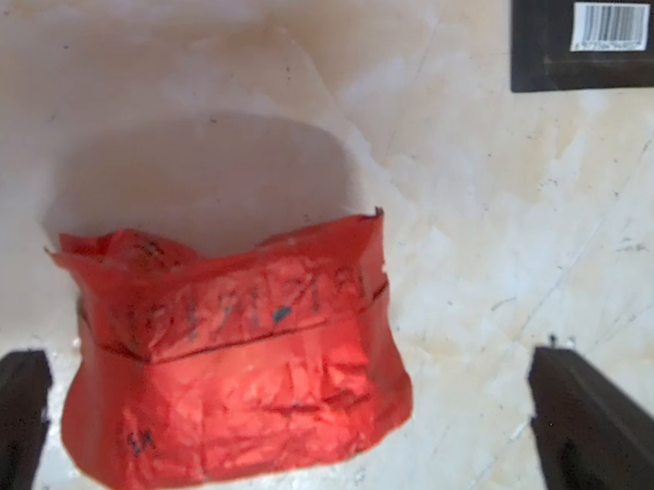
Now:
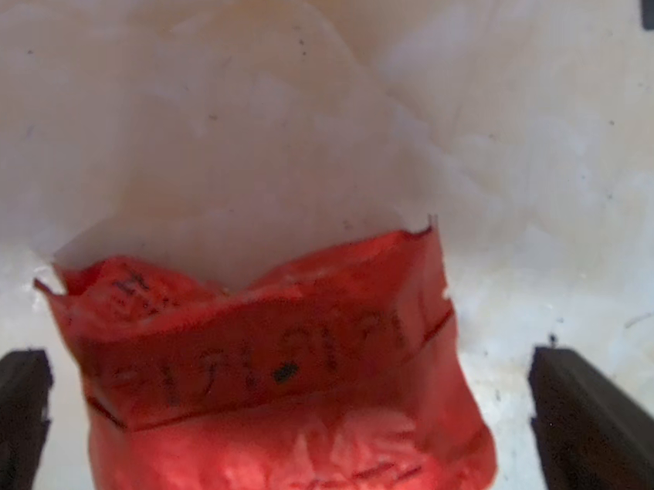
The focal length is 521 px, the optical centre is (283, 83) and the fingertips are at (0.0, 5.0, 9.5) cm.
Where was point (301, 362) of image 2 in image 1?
[294, 305]
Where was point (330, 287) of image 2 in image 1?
[319, 247]
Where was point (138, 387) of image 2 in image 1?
[164, 324]
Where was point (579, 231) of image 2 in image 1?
[465, 234]
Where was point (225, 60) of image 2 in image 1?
[228, 75]
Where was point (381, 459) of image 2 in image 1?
[342, 387]
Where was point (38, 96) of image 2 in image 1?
[69, 85]
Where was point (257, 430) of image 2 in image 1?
[254, 362]
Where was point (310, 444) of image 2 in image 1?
[293, 374]
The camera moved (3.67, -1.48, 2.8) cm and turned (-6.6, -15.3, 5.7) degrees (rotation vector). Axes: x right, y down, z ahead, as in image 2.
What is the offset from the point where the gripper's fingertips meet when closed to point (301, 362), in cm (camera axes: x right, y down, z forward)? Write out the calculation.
Same point in image 1: (294, 305)
Lens distortion: small
With the camera's turn undone = (294, 305) rotated by (6.6, 15.3, -5.7) degrees = (454, 236)
Shift in x = 454 - 301 = 153 px
Pixels from centre = 454 - 283 = 171 px
Depth = (focal length * move right - pixels from centre * move ahead) / shift = (521 * 3.67 - 171 * 2.8) / 153 = (1912.07 - 478.8) / 153 = 1433.27 / 153 = 9.4 cm
Right of the camera: about 0.3 cm
Down from the camera: about 4.7 cm
Offset = (right, down, depth) - fingertips = (0.3, 4.7, 9.4) - (0.0, 5.0, 9.5) = (0.3, -0.3, -0.1) cm
Would the fingertips close on that exact spot? yes
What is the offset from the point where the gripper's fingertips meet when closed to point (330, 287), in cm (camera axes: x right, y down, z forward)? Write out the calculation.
Same point in image 1: (319, 247)
Lens distortion: small
With the camera's turn undone = (319, 247) rotated by (6.6, 15.3, -5.7) degrees = (476, 179)
Shift in x = 476 - 330 = 146 px
Pixels from centre = 476 - 283 = 193 px
Depth = (focal length * move right - pixels from centre * move ahead) / shift = (521 * 3.67 - 193 * 2.8) / 146 = (1912.07 - 540.4) / 146 = 1371.67 / 146 = 9.4 cm
Right of the camera: about 0.9 cm
Down from the camera: about 3.4 cm
Offset = (right, down, depth) - fingertips = (0.9, 3.4, 9.4) - (0.0, 5.0, 9.5) = (0.9, -1.6, -0.1) cm
Would the fingertips close on that exact spot? maybe
